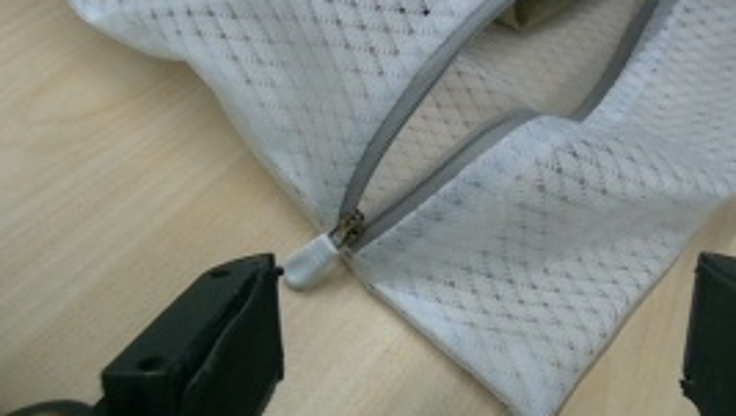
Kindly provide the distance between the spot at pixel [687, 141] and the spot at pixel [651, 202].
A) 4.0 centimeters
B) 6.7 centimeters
A
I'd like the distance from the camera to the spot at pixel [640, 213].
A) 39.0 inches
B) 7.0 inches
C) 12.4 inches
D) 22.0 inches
B
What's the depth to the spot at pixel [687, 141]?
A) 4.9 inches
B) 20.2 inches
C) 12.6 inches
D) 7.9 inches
D
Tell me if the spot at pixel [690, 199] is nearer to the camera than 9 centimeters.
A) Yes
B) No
B
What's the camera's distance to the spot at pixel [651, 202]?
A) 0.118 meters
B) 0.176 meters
B
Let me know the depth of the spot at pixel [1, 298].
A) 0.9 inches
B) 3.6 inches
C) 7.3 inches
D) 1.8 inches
C
